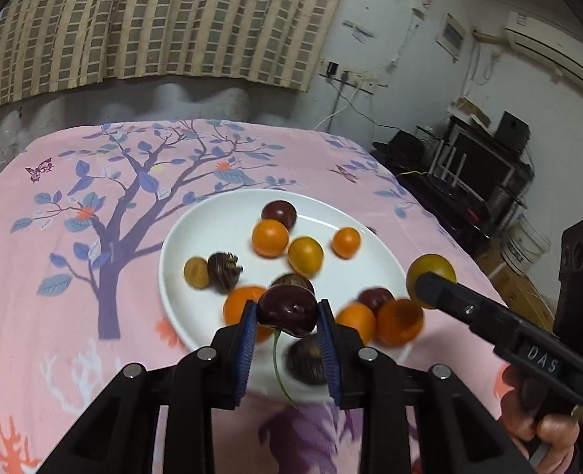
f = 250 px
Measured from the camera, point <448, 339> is 10 inches away.
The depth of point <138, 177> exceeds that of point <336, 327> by 9 inches.
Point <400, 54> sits 38 inches from the camera.
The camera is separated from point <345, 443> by 5 inches.
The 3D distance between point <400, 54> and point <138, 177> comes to 53 inches.
